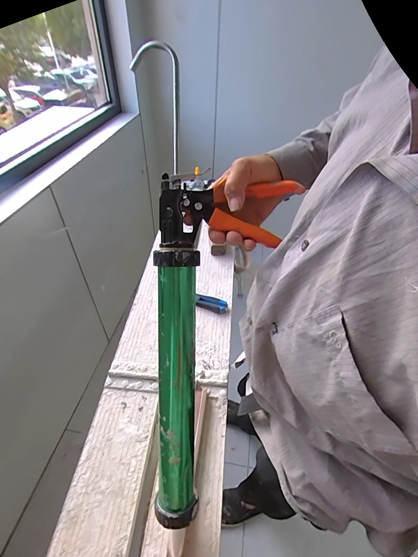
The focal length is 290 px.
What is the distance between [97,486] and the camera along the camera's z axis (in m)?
0.502

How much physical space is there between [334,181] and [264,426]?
36.8 centimetres

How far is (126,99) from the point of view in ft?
4.255

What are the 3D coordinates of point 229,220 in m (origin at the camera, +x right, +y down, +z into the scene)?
(0.027, -0.077, 0.387)

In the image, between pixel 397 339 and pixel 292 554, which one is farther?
pixel 292 554

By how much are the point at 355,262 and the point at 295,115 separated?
196.7cm

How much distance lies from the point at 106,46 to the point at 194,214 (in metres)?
1.083

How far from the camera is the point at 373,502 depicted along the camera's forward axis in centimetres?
31.2

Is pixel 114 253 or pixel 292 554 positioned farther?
pixel 114 253

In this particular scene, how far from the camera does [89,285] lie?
1.346m

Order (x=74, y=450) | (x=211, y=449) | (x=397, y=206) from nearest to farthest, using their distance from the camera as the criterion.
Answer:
(x=397, y=206) < (x=211, y=449) < (x=74, y=450)

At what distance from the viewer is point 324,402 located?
9.88 inches

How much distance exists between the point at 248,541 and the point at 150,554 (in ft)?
2.512

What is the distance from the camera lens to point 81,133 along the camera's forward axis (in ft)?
4.201

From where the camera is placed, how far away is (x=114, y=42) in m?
1.086

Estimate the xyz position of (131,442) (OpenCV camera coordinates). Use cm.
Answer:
(-14.7, 31.2, 55.0)

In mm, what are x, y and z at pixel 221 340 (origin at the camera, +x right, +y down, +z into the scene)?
(30, 150, 703)

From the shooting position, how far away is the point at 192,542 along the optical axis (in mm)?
460

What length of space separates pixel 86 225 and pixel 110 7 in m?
0.805

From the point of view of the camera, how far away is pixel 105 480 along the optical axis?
1.668 feet

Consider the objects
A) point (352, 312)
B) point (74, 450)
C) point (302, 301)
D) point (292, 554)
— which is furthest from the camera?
point (74, 450)

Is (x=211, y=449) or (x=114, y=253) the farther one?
(x=114, y=253)

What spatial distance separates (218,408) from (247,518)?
2.416 feet
